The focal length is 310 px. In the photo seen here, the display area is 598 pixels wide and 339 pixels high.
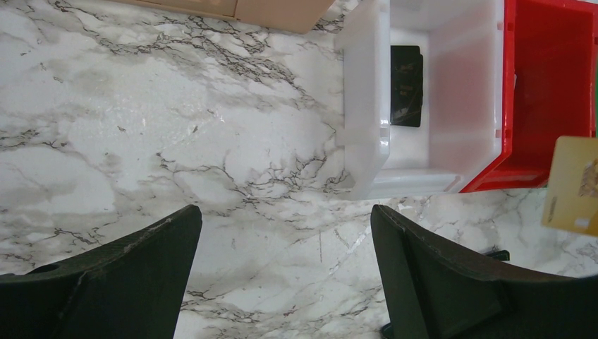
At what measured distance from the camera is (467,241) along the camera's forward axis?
35.1 cm

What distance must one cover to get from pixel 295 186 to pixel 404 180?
0.098m

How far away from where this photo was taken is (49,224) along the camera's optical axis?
227mm

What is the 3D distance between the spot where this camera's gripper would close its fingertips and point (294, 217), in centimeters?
13.8

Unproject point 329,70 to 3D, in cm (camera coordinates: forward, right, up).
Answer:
(28.9, 2.6, 9.7)

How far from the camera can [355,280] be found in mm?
309

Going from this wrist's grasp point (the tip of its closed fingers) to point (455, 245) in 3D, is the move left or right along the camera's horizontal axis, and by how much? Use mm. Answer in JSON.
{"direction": "right", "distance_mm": 55}

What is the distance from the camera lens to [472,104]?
282 mm

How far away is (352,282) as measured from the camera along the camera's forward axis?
30.8 centimetres

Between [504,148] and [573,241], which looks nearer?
[504,148]

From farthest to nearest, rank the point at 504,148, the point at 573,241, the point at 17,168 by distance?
1. the point at 573,241
2. the point at 504,148
3. the point at 17,168

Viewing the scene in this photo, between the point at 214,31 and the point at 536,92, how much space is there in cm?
34.3

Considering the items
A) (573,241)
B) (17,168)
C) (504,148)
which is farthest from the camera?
(573,241)

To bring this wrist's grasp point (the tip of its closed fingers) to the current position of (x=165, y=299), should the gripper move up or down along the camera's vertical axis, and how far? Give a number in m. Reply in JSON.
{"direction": "down", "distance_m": 0.026}

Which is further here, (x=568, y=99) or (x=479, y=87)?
(x=568, y=99)

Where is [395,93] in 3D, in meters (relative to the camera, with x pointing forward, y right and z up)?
(0.308, 0.094, 0.080)

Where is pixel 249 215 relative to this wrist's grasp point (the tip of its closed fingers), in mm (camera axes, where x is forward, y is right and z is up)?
(124, -40, -19)

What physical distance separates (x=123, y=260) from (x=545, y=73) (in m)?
0.414

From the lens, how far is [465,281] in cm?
6.7

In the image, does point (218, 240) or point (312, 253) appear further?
point (312, 253)

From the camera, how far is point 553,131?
320mm

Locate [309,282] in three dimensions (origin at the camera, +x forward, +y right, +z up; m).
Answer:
(0.294, 0.007, -0.105)

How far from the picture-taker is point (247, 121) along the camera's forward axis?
26.8 cm

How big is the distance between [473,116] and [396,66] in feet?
0.290

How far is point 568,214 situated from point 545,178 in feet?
0.244

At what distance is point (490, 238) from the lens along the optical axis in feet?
1.189

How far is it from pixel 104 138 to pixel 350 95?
20.6cm
